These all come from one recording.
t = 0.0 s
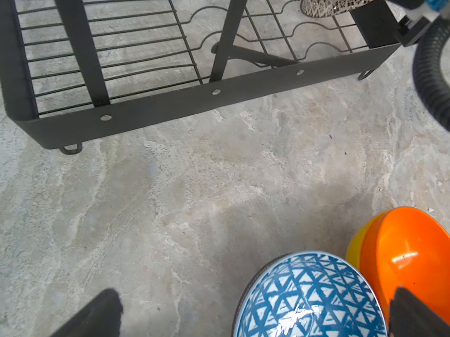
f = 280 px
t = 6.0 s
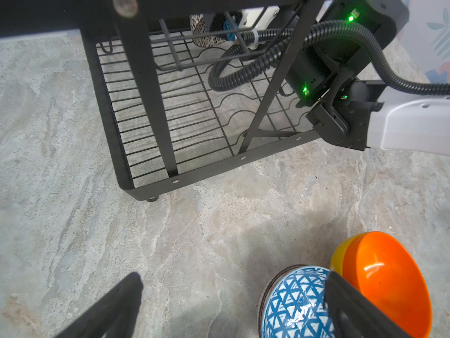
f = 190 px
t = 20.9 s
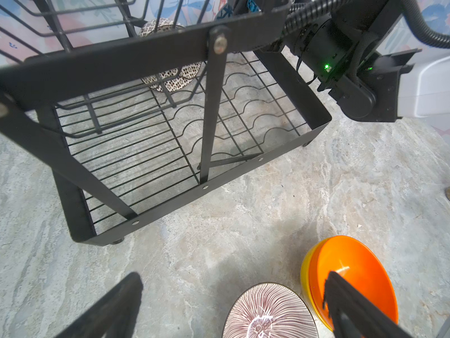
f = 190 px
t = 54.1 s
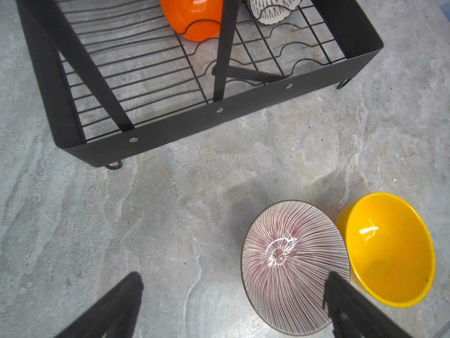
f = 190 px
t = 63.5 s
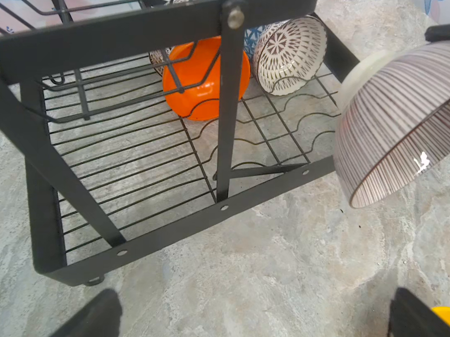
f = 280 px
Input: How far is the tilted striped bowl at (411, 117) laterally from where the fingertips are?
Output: Right: 7.1 cm.
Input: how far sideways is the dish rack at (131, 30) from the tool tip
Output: Left: 4.8 cm.
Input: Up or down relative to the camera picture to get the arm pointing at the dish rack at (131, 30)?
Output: Up.
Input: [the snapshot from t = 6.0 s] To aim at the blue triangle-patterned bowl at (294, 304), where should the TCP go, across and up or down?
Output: Right: 6.3 cm, down: 11.0 cm.
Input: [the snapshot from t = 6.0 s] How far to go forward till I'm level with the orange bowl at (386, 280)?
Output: 10.7 cm.
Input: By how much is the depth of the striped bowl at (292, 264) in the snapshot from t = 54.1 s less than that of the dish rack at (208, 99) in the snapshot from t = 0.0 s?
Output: 4.3 cm.
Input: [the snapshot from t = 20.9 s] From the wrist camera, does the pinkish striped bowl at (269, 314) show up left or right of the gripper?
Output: Right.
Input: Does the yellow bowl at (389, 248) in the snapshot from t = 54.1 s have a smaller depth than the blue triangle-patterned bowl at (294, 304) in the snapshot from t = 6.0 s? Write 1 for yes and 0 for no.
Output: 0
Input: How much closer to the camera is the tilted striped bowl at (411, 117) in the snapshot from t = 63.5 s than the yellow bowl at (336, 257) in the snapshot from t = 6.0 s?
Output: 13.6 cm.
